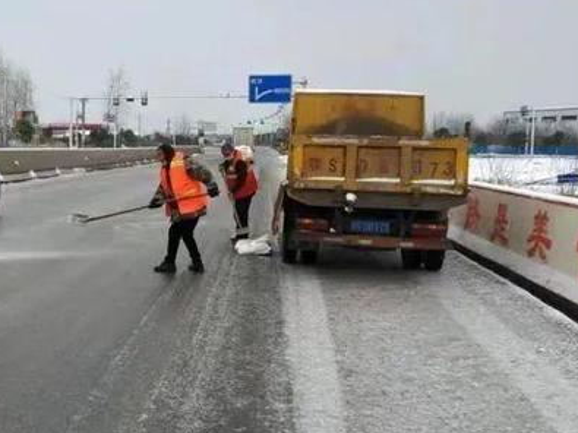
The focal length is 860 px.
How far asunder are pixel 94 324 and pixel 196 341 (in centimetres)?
95

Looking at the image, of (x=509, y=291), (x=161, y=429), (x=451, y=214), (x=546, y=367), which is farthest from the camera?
(x=451, y=214)

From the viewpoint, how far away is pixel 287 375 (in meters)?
5.60

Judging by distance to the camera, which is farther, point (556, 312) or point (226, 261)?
point (226, 261)

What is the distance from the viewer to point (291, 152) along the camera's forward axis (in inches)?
402

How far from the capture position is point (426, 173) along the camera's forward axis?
401 inches

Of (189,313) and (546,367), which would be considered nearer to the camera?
(546,367)

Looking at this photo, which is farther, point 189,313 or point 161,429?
point 189,313

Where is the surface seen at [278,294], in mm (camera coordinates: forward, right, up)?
(8616, -110, -781)

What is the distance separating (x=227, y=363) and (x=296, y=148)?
15.4 feet

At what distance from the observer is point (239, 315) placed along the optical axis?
24.5ft

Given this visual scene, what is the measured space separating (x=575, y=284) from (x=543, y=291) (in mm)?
724

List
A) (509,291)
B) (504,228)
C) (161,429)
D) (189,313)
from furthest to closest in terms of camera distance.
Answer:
(504,228)
(509,291)
(189,313)
(161,429)

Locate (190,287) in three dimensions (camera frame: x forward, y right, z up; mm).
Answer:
(8718, -1002, -728)

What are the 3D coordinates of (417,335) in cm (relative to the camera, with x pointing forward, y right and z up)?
(699, 100, -94)

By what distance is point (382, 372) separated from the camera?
5.79 m

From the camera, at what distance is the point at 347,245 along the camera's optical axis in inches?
404

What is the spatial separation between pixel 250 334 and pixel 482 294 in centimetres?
328

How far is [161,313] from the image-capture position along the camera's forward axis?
7.29 meters

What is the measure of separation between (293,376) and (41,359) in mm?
1688

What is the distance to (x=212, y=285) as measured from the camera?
889 centimetres

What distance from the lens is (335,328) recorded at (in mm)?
7121

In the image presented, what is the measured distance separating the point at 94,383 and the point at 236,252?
665 centimetres
